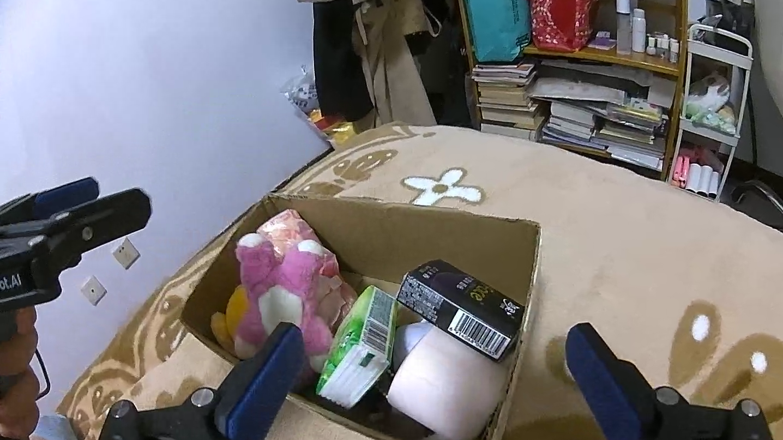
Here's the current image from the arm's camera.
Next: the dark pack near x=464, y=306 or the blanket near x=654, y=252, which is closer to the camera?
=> The dark pack, it seems.
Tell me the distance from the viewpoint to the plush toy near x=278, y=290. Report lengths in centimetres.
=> About 21.3 centimetres.
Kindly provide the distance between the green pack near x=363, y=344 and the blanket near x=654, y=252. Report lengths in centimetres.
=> Best guess: 30.3 centimetres.
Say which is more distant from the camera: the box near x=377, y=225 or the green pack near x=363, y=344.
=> Farther: the box
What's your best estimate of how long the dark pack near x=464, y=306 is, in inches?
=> around 2.6 inches
